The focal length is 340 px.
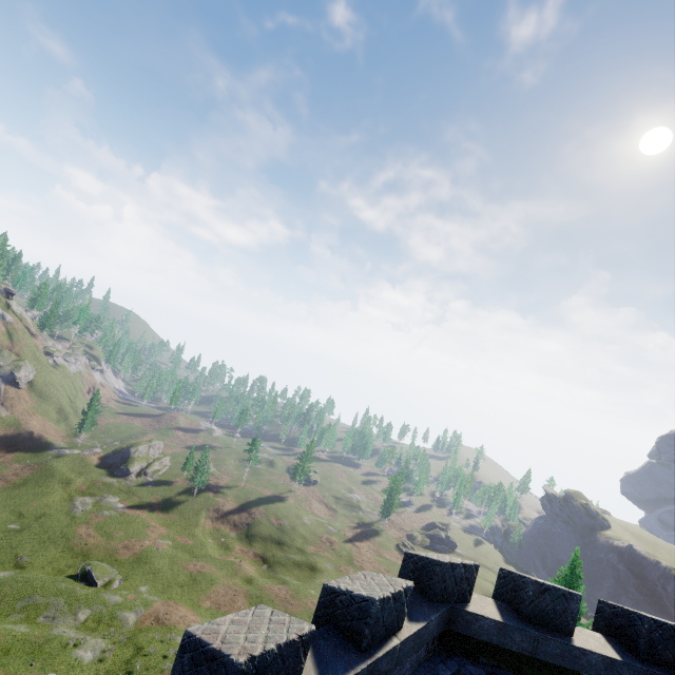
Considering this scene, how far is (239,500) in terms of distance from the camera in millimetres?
74062

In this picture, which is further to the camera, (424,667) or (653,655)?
(653,655)

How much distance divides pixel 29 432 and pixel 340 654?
8908cm

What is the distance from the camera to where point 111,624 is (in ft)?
108

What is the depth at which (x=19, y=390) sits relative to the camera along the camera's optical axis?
2918 inches

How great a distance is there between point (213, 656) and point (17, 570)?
172 feet

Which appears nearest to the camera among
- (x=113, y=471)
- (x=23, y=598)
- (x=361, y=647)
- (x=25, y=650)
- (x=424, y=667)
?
(x=361, y=647)

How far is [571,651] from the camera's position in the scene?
26.6 ft

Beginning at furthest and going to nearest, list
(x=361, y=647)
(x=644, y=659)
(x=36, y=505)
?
(x=36, y=505)
(x=644, y=659)
(x=361, y=647)

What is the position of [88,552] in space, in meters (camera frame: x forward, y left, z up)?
(45.28, 33.47, -28.80)

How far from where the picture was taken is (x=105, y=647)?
94.8 feet

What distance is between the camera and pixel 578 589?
70.7 feet

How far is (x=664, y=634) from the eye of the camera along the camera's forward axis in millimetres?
8469

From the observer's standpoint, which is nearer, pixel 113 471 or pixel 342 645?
pixel 342 645

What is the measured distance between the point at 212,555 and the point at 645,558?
292 feet

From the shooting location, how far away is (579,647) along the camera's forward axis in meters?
8.14

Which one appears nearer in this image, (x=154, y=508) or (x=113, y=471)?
(x=154, y=508)

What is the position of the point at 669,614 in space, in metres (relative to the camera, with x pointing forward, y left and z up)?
(65.88, -64.74, -54.04)

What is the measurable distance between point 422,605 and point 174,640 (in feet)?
126

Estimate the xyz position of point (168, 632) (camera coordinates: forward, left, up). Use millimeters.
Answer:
(33625, 16865, -29369)

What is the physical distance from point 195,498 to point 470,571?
73231 mm

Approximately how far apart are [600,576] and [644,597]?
7.86 m

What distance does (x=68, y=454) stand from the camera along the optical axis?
221 ft
